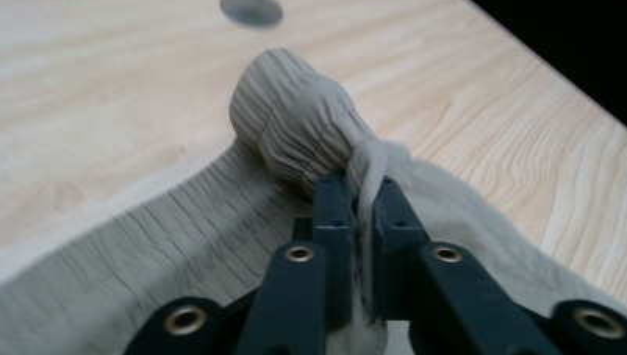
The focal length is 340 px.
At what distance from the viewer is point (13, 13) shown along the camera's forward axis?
208 millimetres

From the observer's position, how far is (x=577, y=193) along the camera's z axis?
25.7 cm

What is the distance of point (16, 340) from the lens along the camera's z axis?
11.1 centimetres

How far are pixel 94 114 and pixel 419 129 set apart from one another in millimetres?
206

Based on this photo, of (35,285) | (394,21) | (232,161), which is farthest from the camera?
(394,21)

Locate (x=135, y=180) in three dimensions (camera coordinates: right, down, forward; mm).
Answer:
(-90, 2, 172)

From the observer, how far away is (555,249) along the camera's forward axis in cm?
22.1

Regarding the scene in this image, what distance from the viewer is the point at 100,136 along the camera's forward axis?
0.592 ft

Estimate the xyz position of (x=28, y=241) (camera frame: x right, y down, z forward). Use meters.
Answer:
(-0.122, 0.028, 0.146)

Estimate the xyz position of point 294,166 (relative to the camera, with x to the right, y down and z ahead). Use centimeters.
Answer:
(-0.8, -0.5, 14.4)

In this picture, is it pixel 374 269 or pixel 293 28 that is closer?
pixel 374 269

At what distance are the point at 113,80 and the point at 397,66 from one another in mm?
207

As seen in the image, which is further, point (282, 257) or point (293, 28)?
point (293, 28)

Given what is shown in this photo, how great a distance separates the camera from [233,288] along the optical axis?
160mm

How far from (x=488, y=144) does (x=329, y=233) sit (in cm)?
22.6

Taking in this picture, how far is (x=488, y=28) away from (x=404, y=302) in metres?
0.375

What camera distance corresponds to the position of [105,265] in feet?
0.470

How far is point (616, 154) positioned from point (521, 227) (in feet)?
0.537

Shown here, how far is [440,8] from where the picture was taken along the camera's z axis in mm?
353

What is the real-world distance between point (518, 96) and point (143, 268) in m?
0.326

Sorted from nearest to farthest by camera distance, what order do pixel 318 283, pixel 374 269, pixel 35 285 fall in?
pixel 318 283 → pixel 374 269 → pixel 35 285

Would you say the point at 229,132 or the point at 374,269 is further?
the point at 229,132

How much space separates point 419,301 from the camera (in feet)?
0.230
